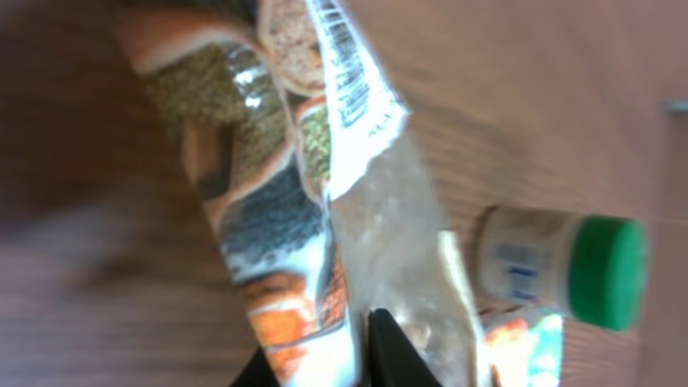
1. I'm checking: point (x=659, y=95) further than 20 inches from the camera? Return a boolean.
true
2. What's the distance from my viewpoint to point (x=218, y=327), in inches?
5.7 inches
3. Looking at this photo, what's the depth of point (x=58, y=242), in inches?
4.3 inches
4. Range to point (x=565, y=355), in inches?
16.1 inches
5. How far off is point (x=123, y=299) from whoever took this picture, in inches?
4.8 inches
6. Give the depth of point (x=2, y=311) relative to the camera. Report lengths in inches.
4.1 inches
